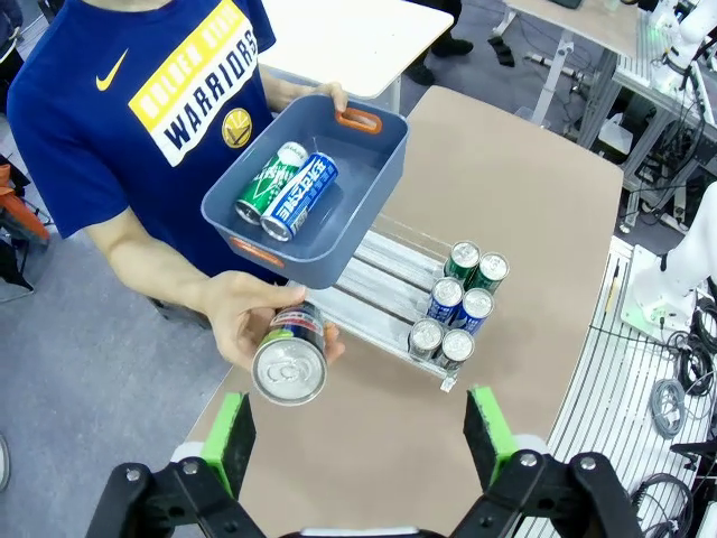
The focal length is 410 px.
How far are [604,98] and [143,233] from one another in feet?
6.15

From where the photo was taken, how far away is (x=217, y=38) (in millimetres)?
480

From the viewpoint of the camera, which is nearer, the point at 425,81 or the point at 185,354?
the point at 185,354

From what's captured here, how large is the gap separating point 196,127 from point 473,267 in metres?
0.49

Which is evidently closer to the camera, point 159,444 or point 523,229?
point 523,229

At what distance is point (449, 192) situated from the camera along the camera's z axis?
0.89 m

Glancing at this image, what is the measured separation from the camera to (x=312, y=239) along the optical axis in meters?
0.57

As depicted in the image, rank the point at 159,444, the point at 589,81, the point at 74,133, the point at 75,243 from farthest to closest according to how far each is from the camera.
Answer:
the point at 589,81
the point at 75,243
the point at 159,444
the point at 74,133

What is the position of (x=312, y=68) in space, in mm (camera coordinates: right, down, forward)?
(-146, -615, 1114)

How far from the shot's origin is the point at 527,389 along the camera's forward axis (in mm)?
703

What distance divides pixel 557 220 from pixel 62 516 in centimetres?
232.5

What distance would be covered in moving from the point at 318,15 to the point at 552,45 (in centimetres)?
230.5

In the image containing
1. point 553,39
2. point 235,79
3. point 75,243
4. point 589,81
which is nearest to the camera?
point 235,79

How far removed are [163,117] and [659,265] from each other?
1073 mm

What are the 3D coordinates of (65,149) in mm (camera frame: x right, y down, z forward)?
(-363, -150, 386)

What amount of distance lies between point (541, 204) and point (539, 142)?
205mm

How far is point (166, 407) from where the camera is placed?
155.1 centimetres

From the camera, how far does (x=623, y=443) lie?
75.3 cm

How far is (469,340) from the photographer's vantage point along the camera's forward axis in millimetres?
625

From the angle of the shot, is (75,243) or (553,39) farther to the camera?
(553,39)

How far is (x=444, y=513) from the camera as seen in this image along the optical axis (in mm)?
616

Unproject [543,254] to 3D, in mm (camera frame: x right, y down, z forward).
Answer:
(402, -36, 820)

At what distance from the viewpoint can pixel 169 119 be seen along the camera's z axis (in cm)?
46.9
